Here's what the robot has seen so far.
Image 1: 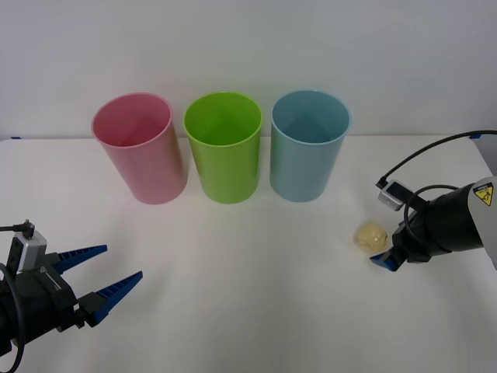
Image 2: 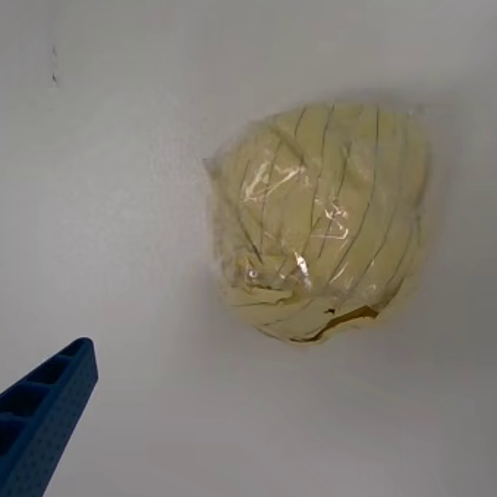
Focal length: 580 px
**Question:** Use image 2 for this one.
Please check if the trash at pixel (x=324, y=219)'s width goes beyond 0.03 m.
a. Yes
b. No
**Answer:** a.

